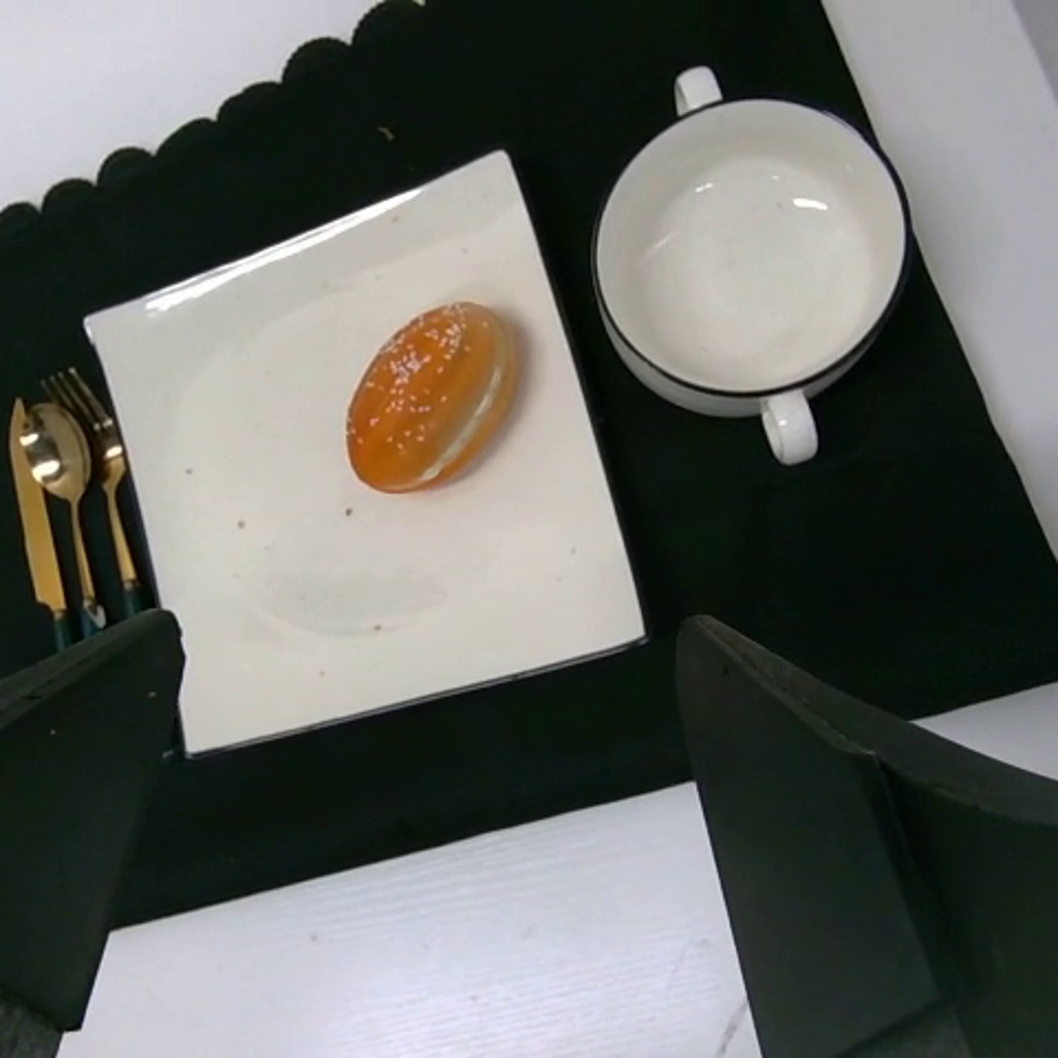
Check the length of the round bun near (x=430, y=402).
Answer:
Looks like 8.3 centimetres.
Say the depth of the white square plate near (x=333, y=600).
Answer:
Looks like 37.9 centimetres.
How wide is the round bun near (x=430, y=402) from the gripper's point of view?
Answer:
The round bun near (x=430, y=402): about 5.6 centimetres.
